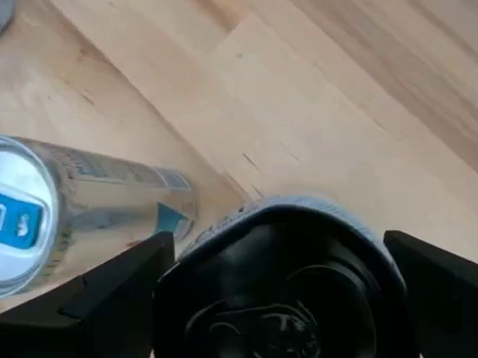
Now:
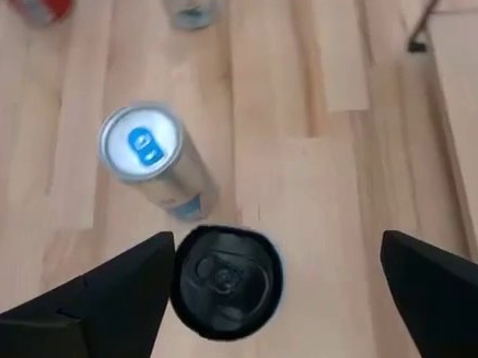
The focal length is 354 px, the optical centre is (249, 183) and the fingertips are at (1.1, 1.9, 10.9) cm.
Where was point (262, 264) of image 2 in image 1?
[323, 258]
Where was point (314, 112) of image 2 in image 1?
[212, 2]
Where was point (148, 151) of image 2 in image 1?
[14, 222]
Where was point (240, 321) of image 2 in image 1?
out of view
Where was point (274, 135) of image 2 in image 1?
[191, 64]
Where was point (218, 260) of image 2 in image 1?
[244, 320]
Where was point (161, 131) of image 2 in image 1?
[10, 177]
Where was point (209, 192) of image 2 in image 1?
[176, 189]
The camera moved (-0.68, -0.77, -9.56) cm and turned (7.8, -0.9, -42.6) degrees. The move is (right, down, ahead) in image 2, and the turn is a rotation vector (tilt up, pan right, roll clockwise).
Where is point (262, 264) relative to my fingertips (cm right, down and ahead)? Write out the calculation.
Same point in image 1: (323, 258)
Lens distortion: small
Without the rotation = (323, 258) rotated by (-7.8, 0.9, 42.6) degrees = (240, 341)
Parallax in y = 341 − 264 = 77 px
Pixels from centre = 341 − 183 = 158 px
Depth = (focal length × move down − pixels from centre × move ahead) / parallax = (354 × (-0.77) − 158 × (-9.56)) / 77 = (-272.58 − (-1510.48)) / 77 = 1237.9 / 77 = 16.1 cm
Right of the camera = (x − centre x) × depth / focal length = (262 − 249) × 16.1 / 354 = 0.6 cm
Down from the camera = (y − centre y) × depth / focal length = (264 − 183) × 16.1 / 354 = 3.7 cm
From the fingertips = (right, down, depth) − fingertips = (0.6, 3.7, 16.1) − (1.1, 1.9, 10.9) = (-0.5, 1.8, 5.2) cm
If I closed now, would that point be between the fingertips? no
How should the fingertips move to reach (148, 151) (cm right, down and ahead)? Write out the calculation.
Same point in image 1: (14, 222)
Lens distortion: small
Without the rotation = (14, 222) rotated by (-7.8, 0.9, 42.6) degrees = (42, 100)
Parallax in x = 42 − 148 = -106 px
Pixels from centre = 42 − 249 = -207 px
Depth = (focal length × move right − pixels from centre × move ahead) / parallax = (354 × (-0.68) − (-207) × (-9.56)) / (-106) = (-240.72 − 1978.92) / (-106) = -2219.64 / (-106) = 20.9 cm
Right of the camera = (x − centre x) × depth / focal length = (148 − 249) × 20.9 / 354 = -6.0 cm
Down from the camera = (y − centre y) × depth / focal length = (151 − 183) × 20.9 / 354 = -1.9 cm
From the fingertips = (right, down, depth) − fingertips = (-6.0, -1.9, 20.9) − (1.1, 1.9, 10.9) = (-7.1, -3.8, 10.0) cm
If I closed now, would that point be between the fingertips? no
